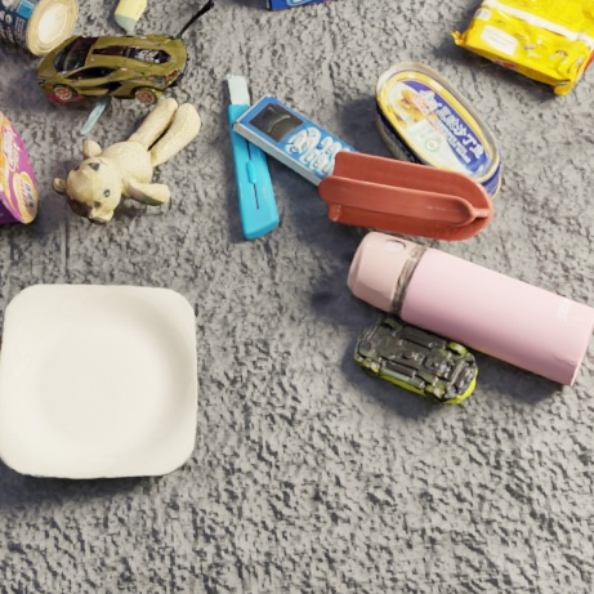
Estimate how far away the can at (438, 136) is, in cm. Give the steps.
Edges: (387, 69), (494, 195)
Actual size ≈ 14.8 cm
Apparent size = √((494 - 387)² + (195 - 69)²) = 165 px
Focal length ≈ 1180 px
Depth = focal length × actual size / apparent size = 1180 × 14.8 / 165 = 105.8 cm
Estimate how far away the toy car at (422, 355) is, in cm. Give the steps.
Edges: (359, 337), (475, 385)
Actual size ≈ 10.3 cm
Apparent size = √((475 - 359)² + (385 - 337)²) = 126 px
Depth = focal length × actual size / apparent size = 1180 × 10.3 / 126 = 96.5 cm
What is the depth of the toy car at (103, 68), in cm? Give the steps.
Edges: (37, 68), (184, 68)
Actual size ≈ 14.1 cm
Apparent size = 184 - 37 = 147 px
Depth = focal length × actual size / apparent size = 1180 × 14.1 / 147 = 113.2 cm
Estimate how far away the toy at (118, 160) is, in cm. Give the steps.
Edges: (54, 190), (198, 111)
Actual size ≈ 15.1 cm
Apparent size = √((198 - 54)² + (190 - 111)²) = 164 px
Depth = focal length × actual size / apparent size = 1180 × 15.1 / 164 = 108.6 cm
